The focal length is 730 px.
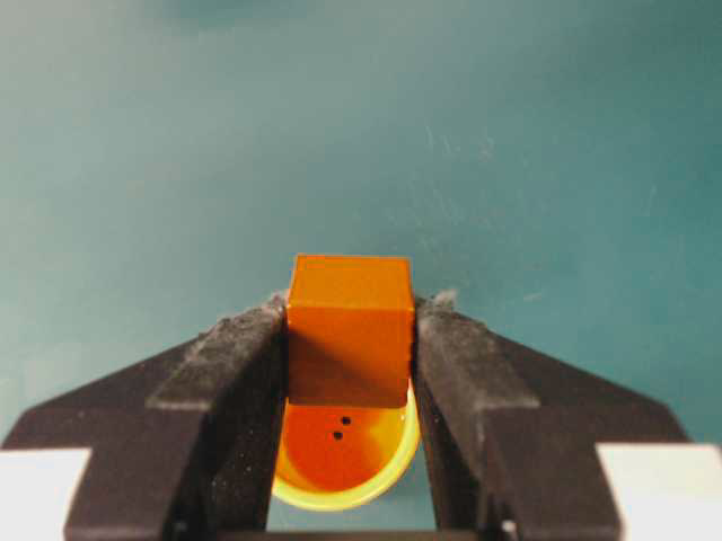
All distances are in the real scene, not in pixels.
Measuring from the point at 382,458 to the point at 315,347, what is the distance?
0.459 ft

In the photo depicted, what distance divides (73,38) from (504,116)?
8.35 inches

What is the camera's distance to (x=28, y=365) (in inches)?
12.36

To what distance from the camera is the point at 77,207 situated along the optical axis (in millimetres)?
335

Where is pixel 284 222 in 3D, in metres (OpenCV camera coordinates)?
(-0.032, -0.026, 0.327)

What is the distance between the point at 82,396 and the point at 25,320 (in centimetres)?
24.9

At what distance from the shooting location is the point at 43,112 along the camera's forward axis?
0.349 metres

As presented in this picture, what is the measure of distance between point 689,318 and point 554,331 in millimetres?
56

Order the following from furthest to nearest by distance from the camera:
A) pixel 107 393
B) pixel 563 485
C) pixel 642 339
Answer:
pixel 642 339 > pixel 107 393 > pixel 563 485

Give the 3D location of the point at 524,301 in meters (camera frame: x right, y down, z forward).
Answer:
(0.071, 0.009, 0.310)

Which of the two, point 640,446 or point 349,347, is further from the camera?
point 349,347

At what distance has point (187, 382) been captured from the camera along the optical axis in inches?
4.04

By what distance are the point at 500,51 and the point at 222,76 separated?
5.19 inches

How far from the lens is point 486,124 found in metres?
0.336

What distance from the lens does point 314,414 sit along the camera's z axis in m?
0.284

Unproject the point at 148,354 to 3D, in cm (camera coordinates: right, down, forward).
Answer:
(-8.9, 3.1, 31.3)

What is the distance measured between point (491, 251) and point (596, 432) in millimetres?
238

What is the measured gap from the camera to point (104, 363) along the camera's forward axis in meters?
0.313

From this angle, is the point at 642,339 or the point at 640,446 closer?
the point at 640,446

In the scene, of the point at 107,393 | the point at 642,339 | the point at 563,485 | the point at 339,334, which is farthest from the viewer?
the point at 642,339

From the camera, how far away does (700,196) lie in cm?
31.9

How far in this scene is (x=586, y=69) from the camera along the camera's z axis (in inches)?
13.37
